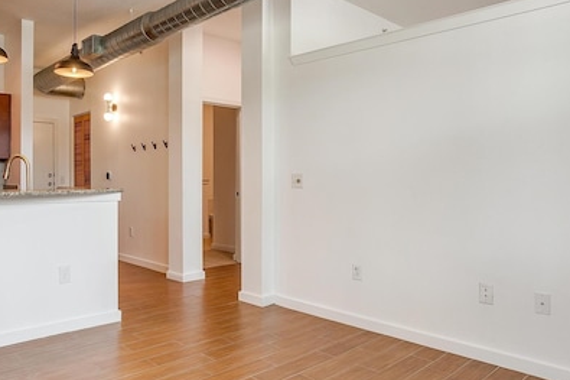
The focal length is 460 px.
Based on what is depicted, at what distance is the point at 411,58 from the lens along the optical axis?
3389 millimetres

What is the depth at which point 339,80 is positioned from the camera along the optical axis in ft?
12.4

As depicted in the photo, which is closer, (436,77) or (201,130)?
(436,77)

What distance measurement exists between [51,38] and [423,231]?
521 centimetres

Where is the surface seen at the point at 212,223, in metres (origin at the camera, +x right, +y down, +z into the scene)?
(-1.29, 0.58, 8.03)

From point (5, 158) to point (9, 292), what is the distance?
9.57ft

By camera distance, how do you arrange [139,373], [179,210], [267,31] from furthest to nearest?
[179,210], [267,31], [139,373]

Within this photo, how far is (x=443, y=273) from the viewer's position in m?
3.28

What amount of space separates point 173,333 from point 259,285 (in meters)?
1.05

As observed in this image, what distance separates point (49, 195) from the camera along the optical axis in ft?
10.3

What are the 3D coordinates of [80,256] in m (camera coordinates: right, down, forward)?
(-1.58, 0.51, 3.41)

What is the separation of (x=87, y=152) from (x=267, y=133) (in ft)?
14.0

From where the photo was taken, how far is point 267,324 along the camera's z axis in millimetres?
3705

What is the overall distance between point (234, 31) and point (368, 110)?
2.83m

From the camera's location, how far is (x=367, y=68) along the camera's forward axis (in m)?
3.62

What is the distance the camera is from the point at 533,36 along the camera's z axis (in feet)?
9.51

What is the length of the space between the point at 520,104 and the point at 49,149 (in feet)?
23.1

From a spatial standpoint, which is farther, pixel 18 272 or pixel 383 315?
pixel 383 315

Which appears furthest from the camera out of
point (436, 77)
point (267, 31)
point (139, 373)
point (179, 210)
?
point (179, 210)

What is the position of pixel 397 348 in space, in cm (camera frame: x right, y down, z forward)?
(75, 108, 329)

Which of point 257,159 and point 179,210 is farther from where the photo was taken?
point 179,210

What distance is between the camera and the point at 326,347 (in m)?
3.26

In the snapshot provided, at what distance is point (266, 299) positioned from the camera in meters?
4.24
